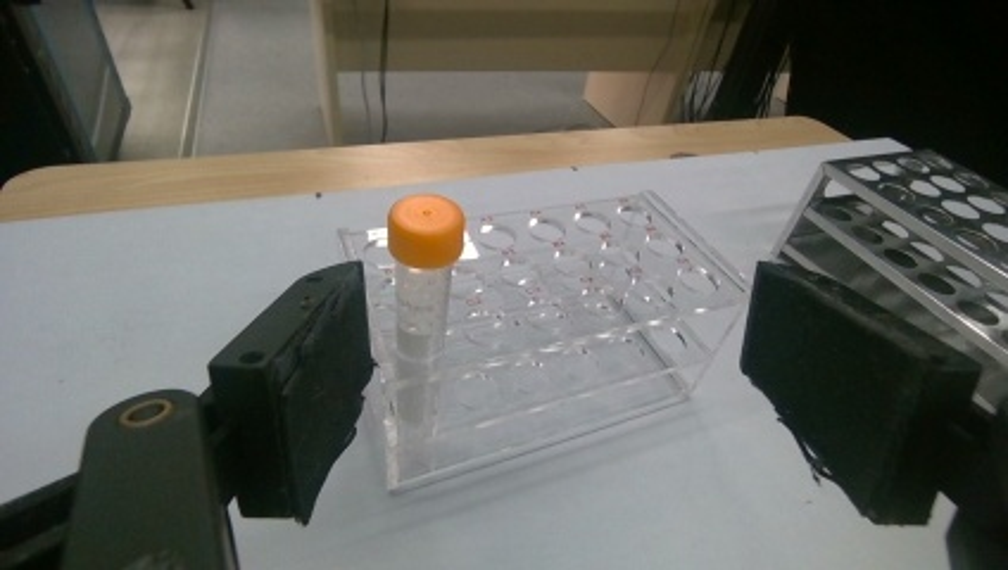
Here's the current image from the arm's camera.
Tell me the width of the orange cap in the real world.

About 1.9 cm

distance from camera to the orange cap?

About 13.8 cm

